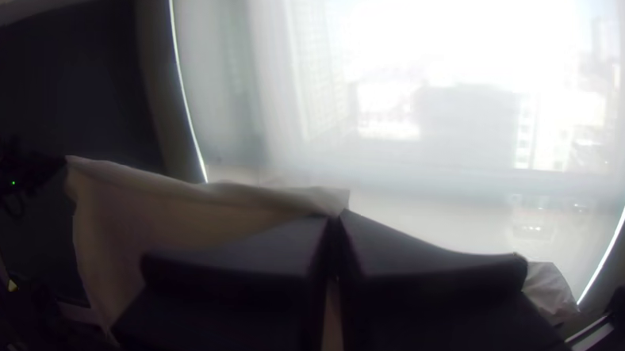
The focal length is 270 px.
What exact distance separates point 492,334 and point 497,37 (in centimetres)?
55.3

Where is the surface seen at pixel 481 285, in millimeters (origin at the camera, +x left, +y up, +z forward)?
(-28, -20, 37)

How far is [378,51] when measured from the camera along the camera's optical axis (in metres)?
0.507

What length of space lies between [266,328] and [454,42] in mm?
555

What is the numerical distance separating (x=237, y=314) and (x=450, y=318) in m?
0.035

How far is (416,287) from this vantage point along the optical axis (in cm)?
3.8

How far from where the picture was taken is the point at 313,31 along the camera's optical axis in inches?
21.33

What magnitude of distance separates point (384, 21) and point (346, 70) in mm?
137

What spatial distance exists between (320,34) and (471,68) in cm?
33.1

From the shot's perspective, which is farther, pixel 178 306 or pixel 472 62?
pixel 472 62

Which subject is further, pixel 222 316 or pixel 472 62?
pixel 472 62

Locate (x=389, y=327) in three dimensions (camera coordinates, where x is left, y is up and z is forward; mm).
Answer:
(-11, -24, 37)

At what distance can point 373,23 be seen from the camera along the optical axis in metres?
0.484

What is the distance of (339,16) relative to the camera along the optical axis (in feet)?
1.659

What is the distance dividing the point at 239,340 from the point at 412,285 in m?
0.028

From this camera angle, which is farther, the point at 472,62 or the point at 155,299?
the point at 472,62

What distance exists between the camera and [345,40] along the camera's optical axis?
52.5cm

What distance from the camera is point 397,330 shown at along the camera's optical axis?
3.6cm

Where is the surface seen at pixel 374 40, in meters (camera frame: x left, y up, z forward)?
(-0.125, 0.277, 0.499)

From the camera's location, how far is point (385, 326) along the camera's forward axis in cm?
3.7

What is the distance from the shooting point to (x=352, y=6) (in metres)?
0.486
